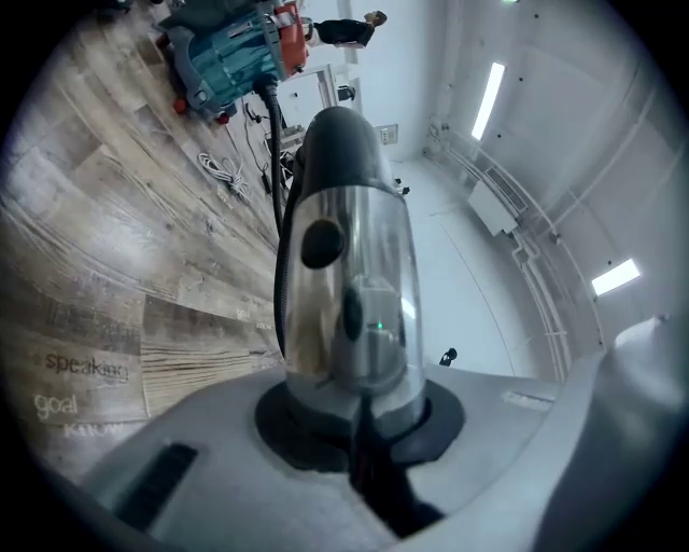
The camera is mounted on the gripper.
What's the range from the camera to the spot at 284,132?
~212.3cm
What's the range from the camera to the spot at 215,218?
~39.3cm
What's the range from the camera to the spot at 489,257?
~223.6cm
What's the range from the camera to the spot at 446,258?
~232.9cm
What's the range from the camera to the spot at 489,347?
~173.5cm
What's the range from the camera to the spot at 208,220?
~35.9cm
